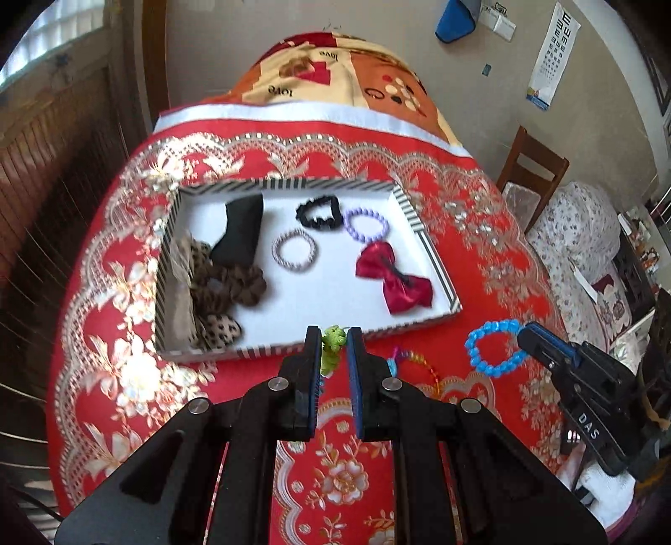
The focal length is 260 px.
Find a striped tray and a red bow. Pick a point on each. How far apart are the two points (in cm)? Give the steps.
Striped tray: at (325, 296), depth ~ 28.8 cm
Red bow: at (404, 292), depth ~ 29.0 cm
Difference in the image plane ~ 9.1 cm
Depth difference = 29.0 - 28.8 = 0.2 cm
Distance = sqrt(difference in the image plane**2 + depth difference**2) = sqrt(9.1**2 + 0.2**2) = 9.1 cm
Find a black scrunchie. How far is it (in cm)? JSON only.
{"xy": [322, 224], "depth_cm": 33.2}
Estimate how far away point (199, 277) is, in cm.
24.1
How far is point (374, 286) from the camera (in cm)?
30.9
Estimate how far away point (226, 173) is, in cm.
36.3
